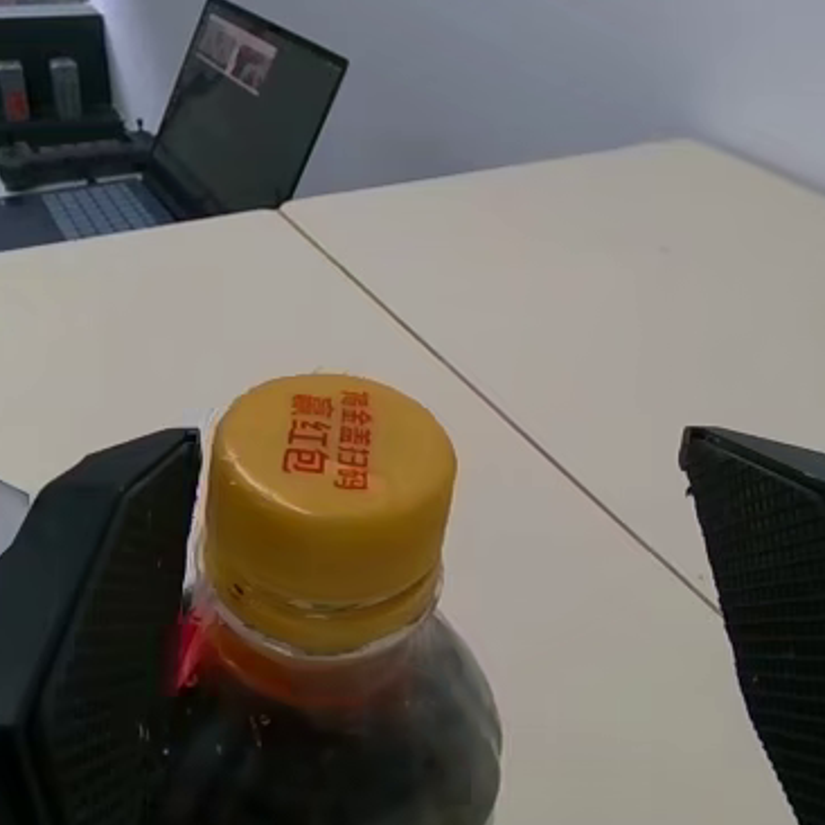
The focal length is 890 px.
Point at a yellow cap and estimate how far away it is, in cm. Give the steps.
Position in the image: (330, 483)
Edges: (305, 649), (346, 378)
Span in the image = √((346 - 305)² + (649 - 378)²) = 274 px
Real span ≈ 3.0 cm
Depth = focal length · real span / span in the image = 890 · 3.0 / 274 = 9.7 cm
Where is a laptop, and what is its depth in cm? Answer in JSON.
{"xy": [255, 91], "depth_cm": 90.0}
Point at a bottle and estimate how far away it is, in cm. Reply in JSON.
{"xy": [330, 756], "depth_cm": 9.9}
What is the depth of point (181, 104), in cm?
98.8
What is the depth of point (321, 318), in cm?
50.1
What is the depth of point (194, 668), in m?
0.107
